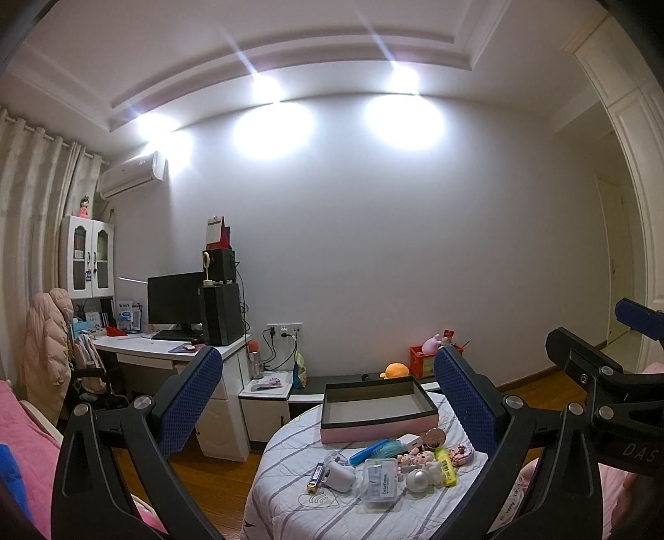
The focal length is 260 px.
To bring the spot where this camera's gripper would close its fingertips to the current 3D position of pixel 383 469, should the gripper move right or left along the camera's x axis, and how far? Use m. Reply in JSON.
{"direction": "right", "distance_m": 0.101}

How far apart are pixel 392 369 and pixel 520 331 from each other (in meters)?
1.219

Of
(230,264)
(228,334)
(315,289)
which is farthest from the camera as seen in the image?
(315,289)

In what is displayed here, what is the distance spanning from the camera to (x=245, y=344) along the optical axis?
1578mm

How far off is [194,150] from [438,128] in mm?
2031

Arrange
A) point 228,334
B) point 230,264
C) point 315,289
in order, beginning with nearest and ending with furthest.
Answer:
point 228,334, point 230,264, point 315,289

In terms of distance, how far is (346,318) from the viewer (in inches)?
66.34

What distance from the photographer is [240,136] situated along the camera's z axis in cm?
176.4

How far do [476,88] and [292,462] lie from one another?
263.1 cm

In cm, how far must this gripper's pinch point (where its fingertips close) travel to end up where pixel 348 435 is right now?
49.8

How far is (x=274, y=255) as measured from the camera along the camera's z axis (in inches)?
67.65

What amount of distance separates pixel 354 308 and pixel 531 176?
1988mm

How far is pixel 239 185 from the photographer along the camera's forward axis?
5.736ft

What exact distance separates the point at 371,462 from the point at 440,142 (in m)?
2.059

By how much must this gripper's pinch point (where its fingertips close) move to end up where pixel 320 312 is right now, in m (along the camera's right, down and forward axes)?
(-0.039, 0.223, 1.565)

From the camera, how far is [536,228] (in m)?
1.614

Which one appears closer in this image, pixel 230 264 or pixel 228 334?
pixel 228 334

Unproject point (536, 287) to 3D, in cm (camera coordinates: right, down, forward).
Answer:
(176.2, 11.9, 160.5)

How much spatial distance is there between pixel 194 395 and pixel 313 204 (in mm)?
1710

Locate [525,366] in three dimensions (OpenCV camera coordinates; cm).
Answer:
(170.7, 79.4, 159.1)

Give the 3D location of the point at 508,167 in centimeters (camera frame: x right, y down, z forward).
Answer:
(156.5, -90.4, 163.6)

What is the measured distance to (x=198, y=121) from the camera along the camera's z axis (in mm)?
1809

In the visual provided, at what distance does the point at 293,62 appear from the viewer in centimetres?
132.8

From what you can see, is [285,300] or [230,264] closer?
[230,264]

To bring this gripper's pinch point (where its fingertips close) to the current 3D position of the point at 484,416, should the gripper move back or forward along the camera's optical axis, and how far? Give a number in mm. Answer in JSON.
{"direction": "back", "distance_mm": 68}

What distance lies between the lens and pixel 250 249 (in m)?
1.730

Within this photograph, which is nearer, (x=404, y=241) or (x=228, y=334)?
(x=228, y=334)
